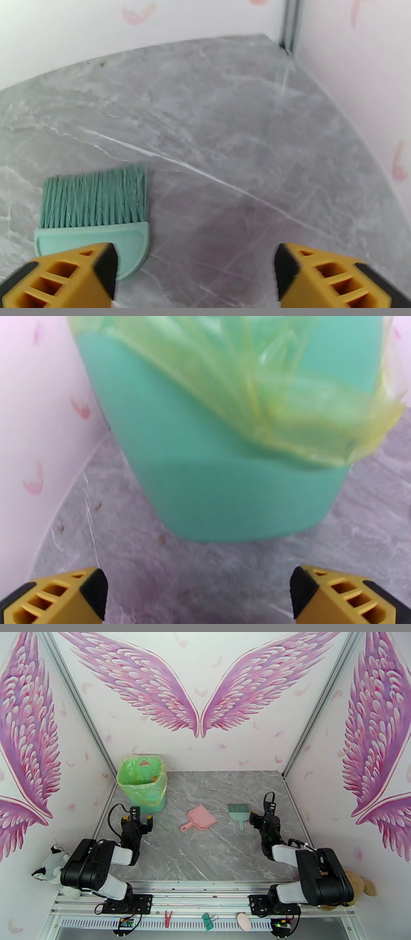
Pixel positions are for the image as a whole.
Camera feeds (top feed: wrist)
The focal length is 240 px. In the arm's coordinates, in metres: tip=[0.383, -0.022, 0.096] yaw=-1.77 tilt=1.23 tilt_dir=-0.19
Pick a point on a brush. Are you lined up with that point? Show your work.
Brush: pixel (96, 214)
Going straight down, the gripper lands at: (201, 284)
Offset right in the picture ≈ -0.099 m
Offset up in the picture ≈ 0.061 m
Picture right, in the arm's axes = (cos(yaw), sin(yaw)) = (cos(-1.77), sin(-1.77)) = (-0.198, -0.980)
Picture up, in the arm's axes = (-sin(yaw), cos(yaw)) = (0.980, -0.198)
Move = offset right * picture right + offset up * picture up = -0.099 * (-0.198, -0.980) + 0.061 * (0.980, -0.198) = (0.079, 0.085) m
Target = tip + move = (0.383, -0.022) + (0.079, 0.085) = (0.462, 0.063) m
Distance to move = sqrt(0.079^2 + 0.085^2) = 0.116 m
Lined up (within 0.02 m)? 0.116 >= 0.02, so no
